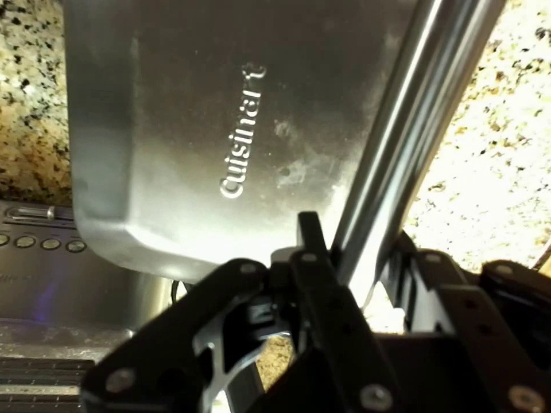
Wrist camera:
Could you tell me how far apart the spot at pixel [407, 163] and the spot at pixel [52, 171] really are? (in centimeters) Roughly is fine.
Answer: Just about 46 centimeters.
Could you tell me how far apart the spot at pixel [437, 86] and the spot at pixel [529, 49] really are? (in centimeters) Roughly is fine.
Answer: Just about 45 centimeters.
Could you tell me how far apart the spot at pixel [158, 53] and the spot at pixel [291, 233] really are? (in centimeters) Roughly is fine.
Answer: Just about 11 centimeters.
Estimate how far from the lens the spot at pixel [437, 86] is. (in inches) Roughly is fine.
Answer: The depth is 4 inches.
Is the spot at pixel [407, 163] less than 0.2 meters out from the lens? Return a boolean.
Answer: true
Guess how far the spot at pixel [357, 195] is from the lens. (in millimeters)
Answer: The camera is 135 millimeters from the spot at pixel [357, 195].
